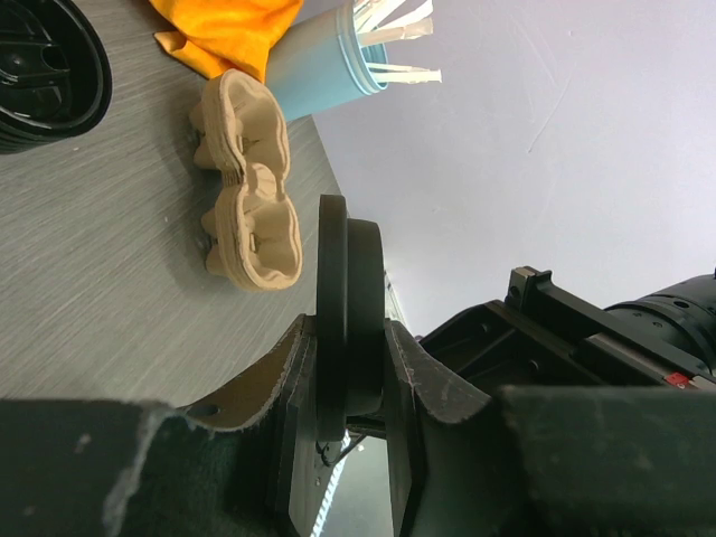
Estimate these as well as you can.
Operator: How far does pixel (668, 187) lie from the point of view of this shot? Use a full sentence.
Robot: From the look of it, pixel (668, 187) is 665 millimeters from the camera.
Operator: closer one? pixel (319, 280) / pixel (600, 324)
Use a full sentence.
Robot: From the camera's viewpoint, the closer of pixel (319, 280) and pixel (600, 324) is pixel (319, 280).
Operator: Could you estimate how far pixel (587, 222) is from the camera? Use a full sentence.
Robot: From the look of it, pixel (587, 222) is 730 millimeters from the camera.
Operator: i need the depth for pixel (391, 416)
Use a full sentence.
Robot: In this image, the depth of pixel (391, 416) is roughly 109 millimeters.
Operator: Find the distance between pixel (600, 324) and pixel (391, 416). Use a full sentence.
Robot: The Euclidean distance from pixel (600, 324) to pixel (391, 416) measures 109 millimeters.
